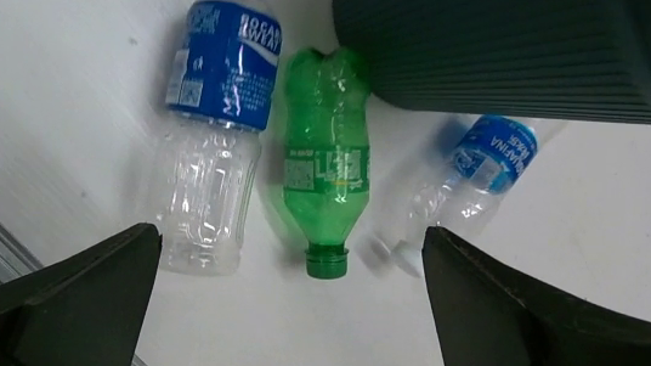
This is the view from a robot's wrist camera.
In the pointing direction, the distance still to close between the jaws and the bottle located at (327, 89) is 7 inches.
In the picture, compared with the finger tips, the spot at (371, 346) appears lower.
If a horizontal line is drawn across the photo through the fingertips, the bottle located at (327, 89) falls above it.
